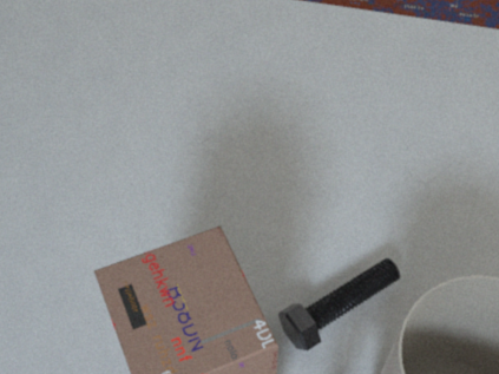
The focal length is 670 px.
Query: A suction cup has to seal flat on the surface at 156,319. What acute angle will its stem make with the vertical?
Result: 0 degrees
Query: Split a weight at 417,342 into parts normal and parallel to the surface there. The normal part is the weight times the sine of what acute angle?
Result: 0 degrees
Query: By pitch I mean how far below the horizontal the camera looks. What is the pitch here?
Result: 54 degrees
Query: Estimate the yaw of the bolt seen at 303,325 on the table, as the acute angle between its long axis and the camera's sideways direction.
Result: 33 degrees
